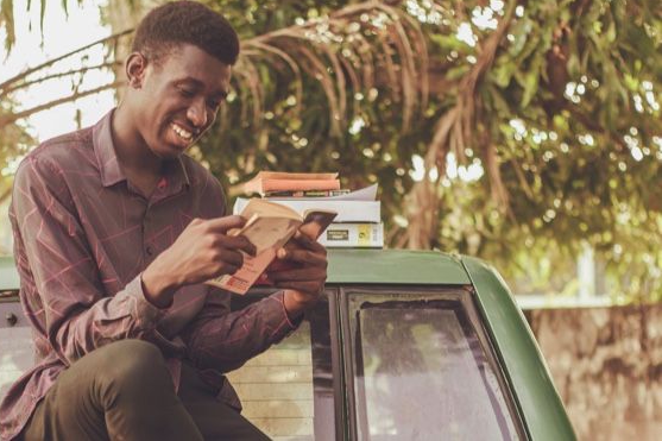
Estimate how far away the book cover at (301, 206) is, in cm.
342.0
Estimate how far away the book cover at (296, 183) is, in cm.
344.1
